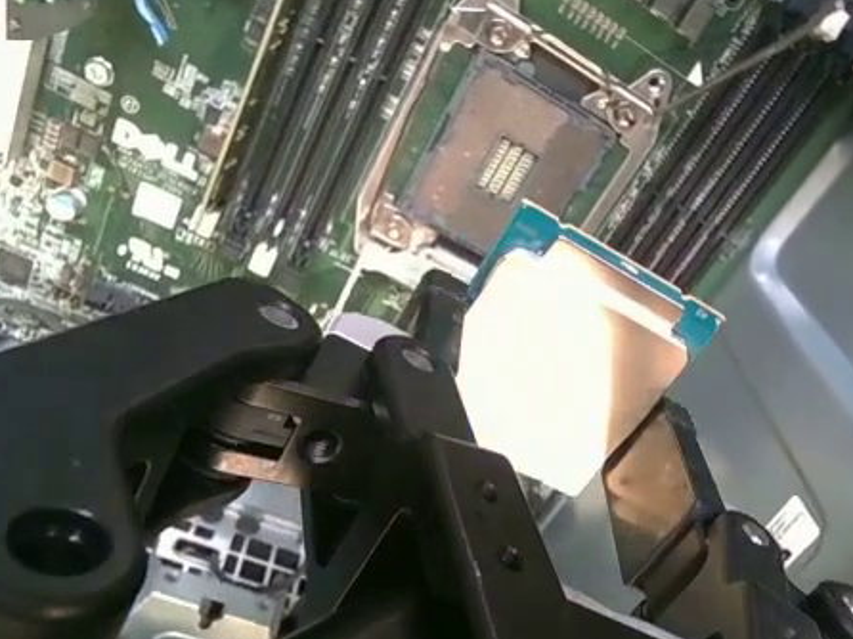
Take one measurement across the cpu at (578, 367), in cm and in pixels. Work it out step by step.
True size ~ 4.1 cm
Edges: (471, 303), (647, 409)
Size in the image = sqrt((647 - 471)**2 + (409 - 303)**2) = 205 px
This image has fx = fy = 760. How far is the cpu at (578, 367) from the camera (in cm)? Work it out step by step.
Distance = focal length * true size / size in the image = 760 * 4.1 / 205 = 15.2 cm
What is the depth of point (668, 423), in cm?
14.7
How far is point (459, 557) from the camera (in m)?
0.08
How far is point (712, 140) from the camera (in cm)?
24.8
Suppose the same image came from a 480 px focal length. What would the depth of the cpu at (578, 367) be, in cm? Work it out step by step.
Distance = focal length * true size / size in the image = 480 * 4.1 / 205 = 9.6 cm
